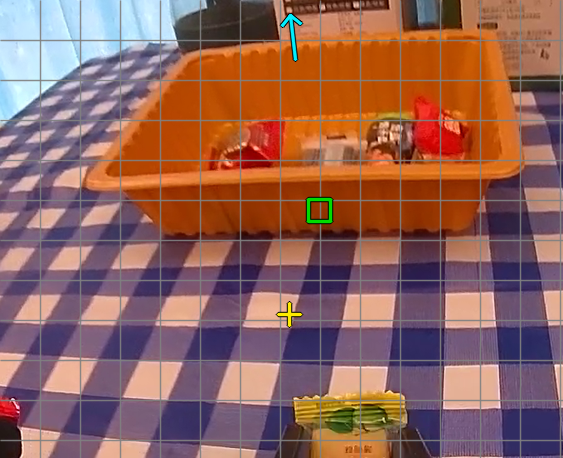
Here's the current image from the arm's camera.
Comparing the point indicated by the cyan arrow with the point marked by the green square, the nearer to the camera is the point marked by the green square.
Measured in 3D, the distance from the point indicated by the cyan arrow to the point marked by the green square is 32.5 cm.
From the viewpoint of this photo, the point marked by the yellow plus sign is 35.1 cm away.
